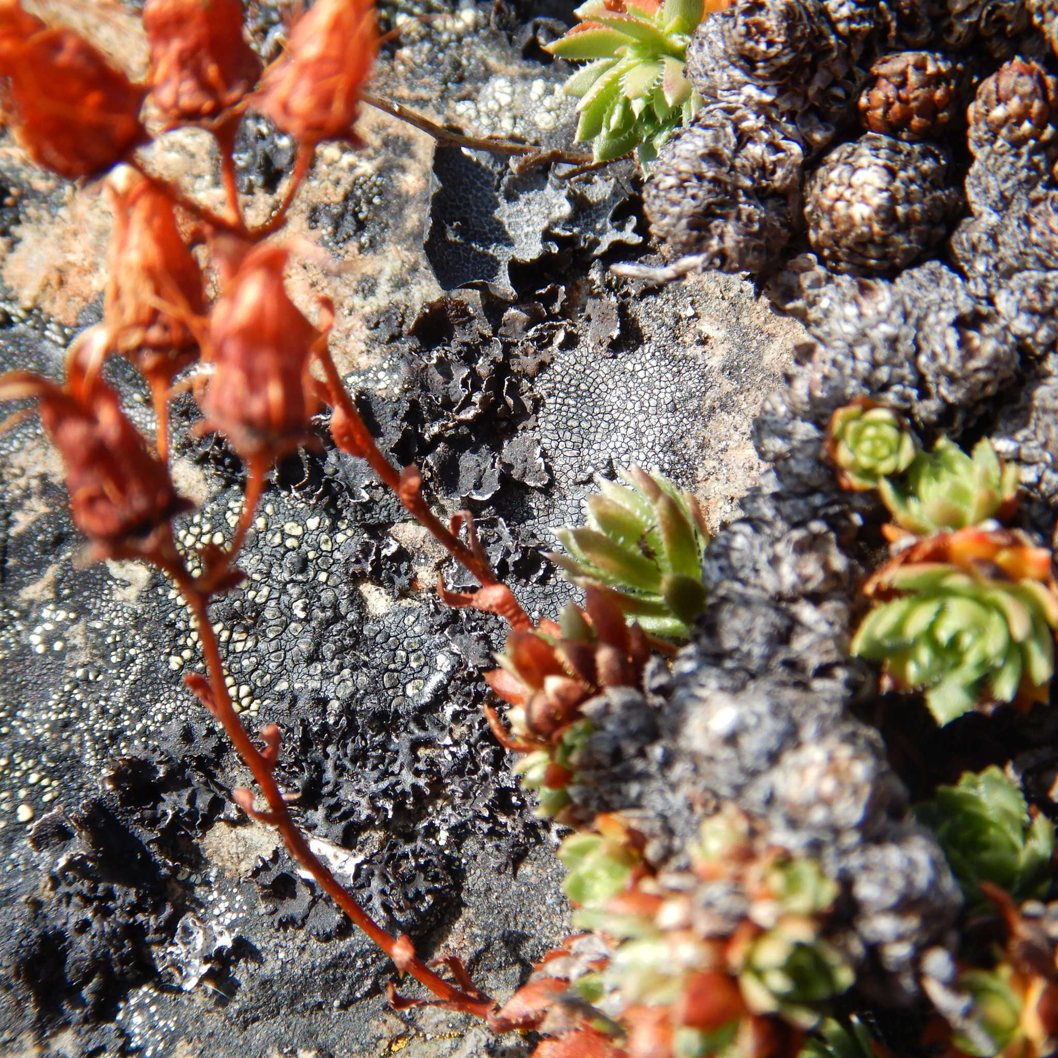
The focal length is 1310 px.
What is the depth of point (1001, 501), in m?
0.066
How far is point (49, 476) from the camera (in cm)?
8.8
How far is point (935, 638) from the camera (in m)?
0.064
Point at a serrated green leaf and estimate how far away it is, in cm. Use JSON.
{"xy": [589, 42], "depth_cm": 8.8}
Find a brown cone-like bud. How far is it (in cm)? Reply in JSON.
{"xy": [877, 204], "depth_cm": 7.1}
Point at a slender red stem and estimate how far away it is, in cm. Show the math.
Position in the image: (281, 807)
Edge pixels: (155, 560), (478, 1017)
Apparent span = sqrt((478 - 155)^2 + (1017 - 560)^2) = 560 px
Real span: about 3.0 cm
Depth = focal length * real span / apparent span = 1310 * 3.0 / 560 = 7.0 cm
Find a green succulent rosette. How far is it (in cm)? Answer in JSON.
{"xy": [642, 550], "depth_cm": 7.7}
